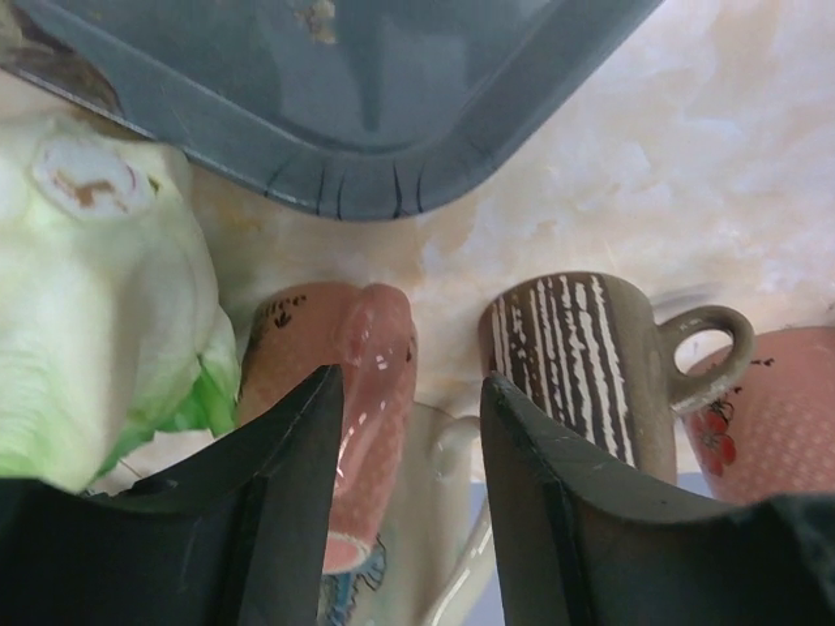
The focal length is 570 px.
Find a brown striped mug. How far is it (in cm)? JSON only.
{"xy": [576, 352], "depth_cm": 18.2}
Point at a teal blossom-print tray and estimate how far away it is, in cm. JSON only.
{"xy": [367, 78], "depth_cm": 14.4}
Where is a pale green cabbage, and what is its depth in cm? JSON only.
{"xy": [1, 287], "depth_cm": 11.0}
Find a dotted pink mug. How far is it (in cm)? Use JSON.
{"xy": [810, 417], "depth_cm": 20.1}
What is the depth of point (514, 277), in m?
0.20
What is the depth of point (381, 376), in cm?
18.5
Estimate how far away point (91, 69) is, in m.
0.14
